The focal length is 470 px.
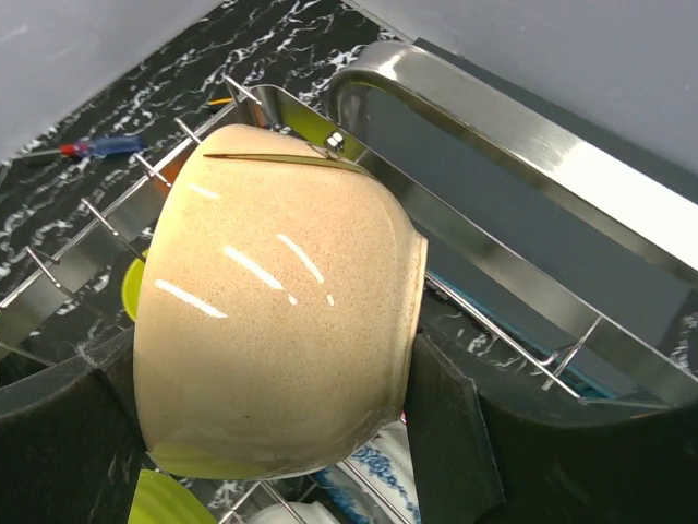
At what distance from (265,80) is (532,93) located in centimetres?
38.6

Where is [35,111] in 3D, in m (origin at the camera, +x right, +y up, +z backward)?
(-0.468, 0.225, -0.665)

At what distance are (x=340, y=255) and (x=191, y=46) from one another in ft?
2.518

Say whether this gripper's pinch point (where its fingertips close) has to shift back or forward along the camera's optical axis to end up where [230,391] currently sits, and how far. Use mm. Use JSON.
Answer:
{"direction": "back", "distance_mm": 40}

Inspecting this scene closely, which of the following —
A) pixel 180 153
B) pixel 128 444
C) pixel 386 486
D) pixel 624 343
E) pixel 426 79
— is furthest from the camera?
pixel 386 486

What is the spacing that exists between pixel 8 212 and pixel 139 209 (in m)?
0.574

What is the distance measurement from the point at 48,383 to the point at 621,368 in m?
0.208

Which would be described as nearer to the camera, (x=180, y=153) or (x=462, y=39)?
(x=180, y=153)

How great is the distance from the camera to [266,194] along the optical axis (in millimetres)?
116

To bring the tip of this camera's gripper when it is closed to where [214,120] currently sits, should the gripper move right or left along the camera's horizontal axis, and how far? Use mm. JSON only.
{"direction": "left", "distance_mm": 46}

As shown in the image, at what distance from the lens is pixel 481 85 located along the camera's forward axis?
17.0 cm

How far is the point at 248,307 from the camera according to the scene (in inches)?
4.20

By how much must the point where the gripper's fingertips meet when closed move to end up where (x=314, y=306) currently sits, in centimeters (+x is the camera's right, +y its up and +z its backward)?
(1.3, 0.9, 3.7)

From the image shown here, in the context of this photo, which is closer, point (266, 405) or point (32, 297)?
point (266, 405)

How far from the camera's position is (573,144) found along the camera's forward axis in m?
0.160

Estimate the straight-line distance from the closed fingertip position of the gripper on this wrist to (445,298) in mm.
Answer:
443

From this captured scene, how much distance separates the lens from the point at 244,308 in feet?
0.349

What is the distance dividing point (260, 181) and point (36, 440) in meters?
0.073

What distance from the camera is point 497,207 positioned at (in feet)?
1.886

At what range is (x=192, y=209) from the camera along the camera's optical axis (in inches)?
4.35

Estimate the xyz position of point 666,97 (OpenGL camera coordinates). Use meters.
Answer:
(0.350, 0.182, -0.552)

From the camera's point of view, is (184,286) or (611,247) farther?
(611,247)

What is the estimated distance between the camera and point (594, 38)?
56.2cm

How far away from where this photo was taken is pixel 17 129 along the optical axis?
66.1 cm

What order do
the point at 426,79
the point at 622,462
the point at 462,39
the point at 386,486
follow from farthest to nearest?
the point at 462,39 > the point at 386,486 > the point at 426,79 > the point at 622,462

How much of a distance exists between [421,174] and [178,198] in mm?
510

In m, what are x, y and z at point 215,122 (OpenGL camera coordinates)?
(-0.066, 0.069, -0.228)
